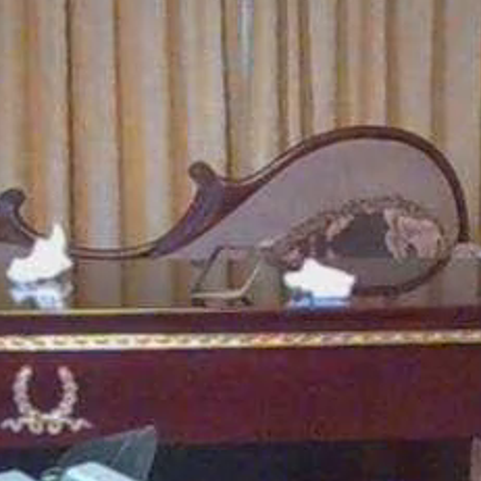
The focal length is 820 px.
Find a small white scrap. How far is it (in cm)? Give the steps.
Position in the image: (313, 280)
Edges: (292, 270), (349, 293)
Size in pixels = sqrt((349 - 292)**2 + (293 - 270)**2) = 61 px
Actual size ~ 7.3 cm
Depth = focal length * actual size / size in pixels = 820 * 7.3 / 61 = 98.1 cm
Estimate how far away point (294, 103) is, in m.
2.990
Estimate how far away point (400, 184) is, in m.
2.451
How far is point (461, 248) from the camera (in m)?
2.359
